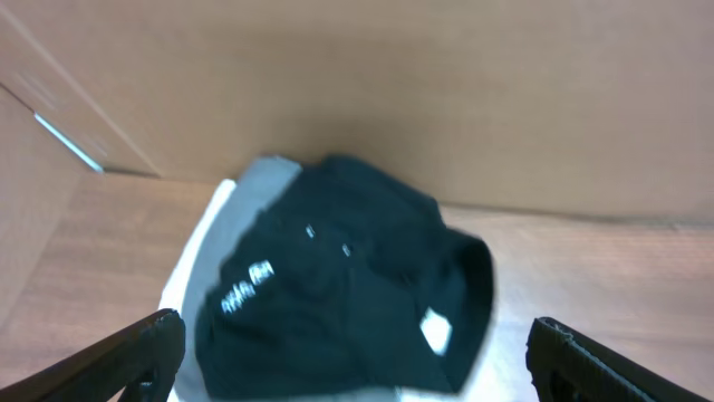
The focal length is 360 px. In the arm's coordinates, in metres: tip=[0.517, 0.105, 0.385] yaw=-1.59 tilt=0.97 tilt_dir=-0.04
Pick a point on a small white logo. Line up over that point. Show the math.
Small white logo: at (261, 273)
Spot straight below the gripper: (345, 382)
Gap right in the image ≈ -0.080 m
Gap up in the image ≈ 0.088 m
Image right, in the arm's axes = (cos(yaw), sin(yaw)) = (cos(-1.59), sin(-1.59)) = (-0.019, -1.000)
Image up, in the arm's axes = (-sin(yaw), cos(yaw)) = (1.000, -0.019)
Move = gap right × image right + gap up × image up = -0.080 × (-0.019, -1.000) + 0.088 × (1.000, -0.019) = (0.090, 0.078) m
Goal = tip + move = (0.517, 0.105) + (0.090, 0.078) = (0.607, 0.183) m
Distance to move = √(0.090² + 0.078²) = 0.119 m
Lined up to begin with (within 0.02 m)? 0.119 ≥ 0.02, so no
